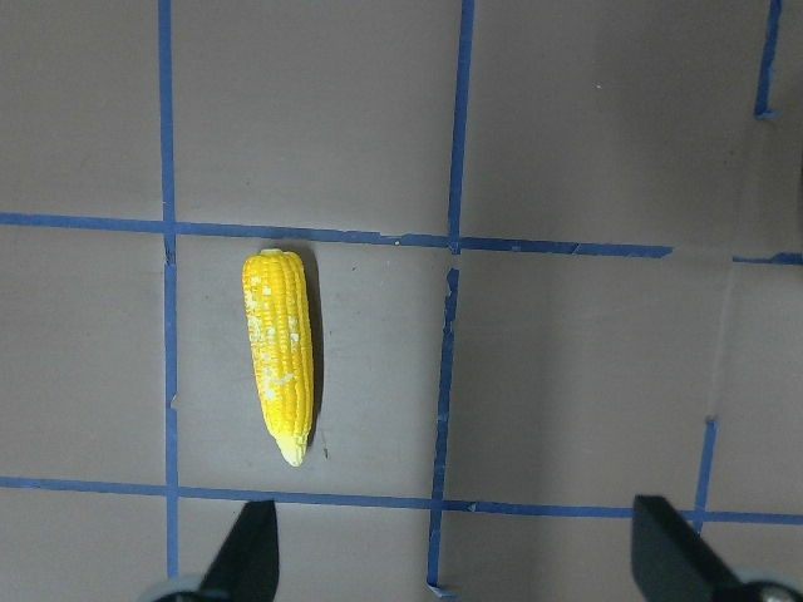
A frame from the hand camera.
sideways and up-down gripper shift to the corn located at (274, 287):
0.115 metres left; 0.037 metres up
the corn located at (274, 287) forward separation from the gripper tips along the tool axis:
0.291 metres
